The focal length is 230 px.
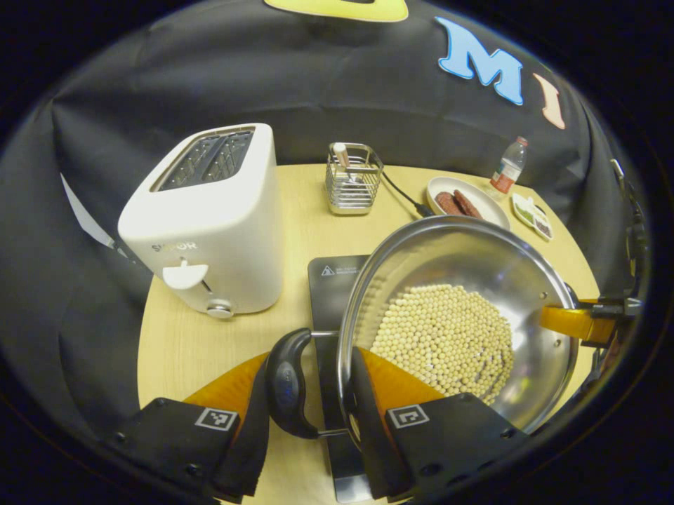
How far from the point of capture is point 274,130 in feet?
1.295

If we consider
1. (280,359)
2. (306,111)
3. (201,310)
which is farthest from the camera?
(306,111)

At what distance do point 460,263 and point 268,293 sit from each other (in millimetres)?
219

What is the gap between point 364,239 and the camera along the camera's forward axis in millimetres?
352

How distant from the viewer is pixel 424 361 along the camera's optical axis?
0.584 feet

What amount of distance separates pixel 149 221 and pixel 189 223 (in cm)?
3.6

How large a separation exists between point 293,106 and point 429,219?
0.374 metres

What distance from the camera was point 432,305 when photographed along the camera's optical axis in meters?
0.220

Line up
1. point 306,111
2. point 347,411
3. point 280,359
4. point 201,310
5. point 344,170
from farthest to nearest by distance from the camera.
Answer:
point 306,111 > point 344,170 > point 201,310 > point 280,359 > point 347,411

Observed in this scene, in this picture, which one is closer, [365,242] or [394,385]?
[394,385]

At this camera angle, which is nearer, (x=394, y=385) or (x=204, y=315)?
(x=394, y=385)

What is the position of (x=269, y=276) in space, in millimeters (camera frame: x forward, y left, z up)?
(206, 64, -27)

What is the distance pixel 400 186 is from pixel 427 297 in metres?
0.330

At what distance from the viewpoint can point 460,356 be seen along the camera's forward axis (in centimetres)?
18.2

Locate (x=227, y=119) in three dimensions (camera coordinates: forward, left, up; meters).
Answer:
(0.339, 0.211, 0.311)

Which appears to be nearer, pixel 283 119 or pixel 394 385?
pixel 394 385

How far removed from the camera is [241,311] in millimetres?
230

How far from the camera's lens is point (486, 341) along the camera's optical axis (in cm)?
19.2

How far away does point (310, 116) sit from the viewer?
383 millimetres

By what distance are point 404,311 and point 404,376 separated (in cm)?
11.3

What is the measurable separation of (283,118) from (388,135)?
0.793ft

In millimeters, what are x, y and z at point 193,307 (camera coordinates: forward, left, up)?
(218, 167, -75)

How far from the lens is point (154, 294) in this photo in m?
0.230
